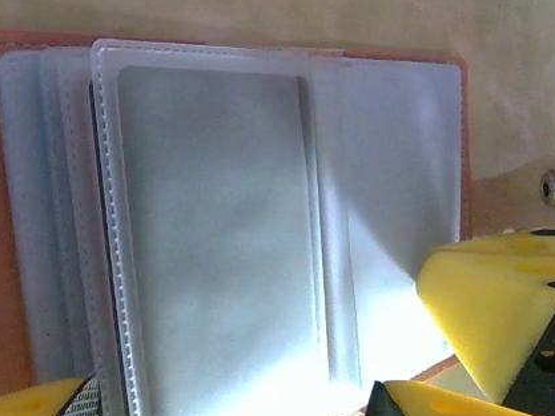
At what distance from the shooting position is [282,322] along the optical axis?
0.385 ft

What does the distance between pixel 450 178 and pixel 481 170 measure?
3.6 centimetres

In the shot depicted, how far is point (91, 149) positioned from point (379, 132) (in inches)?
3.21

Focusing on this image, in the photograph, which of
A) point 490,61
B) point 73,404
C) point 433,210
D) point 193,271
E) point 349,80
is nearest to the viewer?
point 73,404

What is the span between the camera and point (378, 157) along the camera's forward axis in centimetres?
14.5

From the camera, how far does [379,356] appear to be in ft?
0.487

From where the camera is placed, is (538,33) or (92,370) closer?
(92,370)

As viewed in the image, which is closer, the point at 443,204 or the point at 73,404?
the point at 73,404

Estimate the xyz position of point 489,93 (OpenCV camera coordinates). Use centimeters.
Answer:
(7.8, -4.2, 20.0)

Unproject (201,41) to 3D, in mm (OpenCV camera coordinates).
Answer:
(-18, -39, 121)

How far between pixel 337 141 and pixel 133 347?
0.231 feet

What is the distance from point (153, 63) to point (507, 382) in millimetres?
116

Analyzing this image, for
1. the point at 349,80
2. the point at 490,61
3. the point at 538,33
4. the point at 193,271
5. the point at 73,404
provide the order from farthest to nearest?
the point at 538,33
the point at 490,61
the point at 349,80
the point at 193,271
the point at 73,404

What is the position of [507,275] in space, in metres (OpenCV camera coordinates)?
(0.058, 0.017, 0.138)

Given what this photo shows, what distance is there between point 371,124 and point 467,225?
7.4 cm

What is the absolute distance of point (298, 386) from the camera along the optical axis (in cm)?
12.2

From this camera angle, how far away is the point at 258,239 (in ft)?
0.367

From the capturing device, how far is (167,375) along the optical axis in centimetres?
9.7

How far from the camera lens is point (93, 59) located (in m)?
0.087

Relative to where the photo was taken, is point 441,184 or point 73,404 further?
point 441,184

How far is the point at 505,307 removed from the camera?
137mm

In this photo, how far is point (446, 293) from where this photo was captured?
0.152 metres

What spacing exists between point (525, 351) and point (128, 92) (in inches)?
4.43
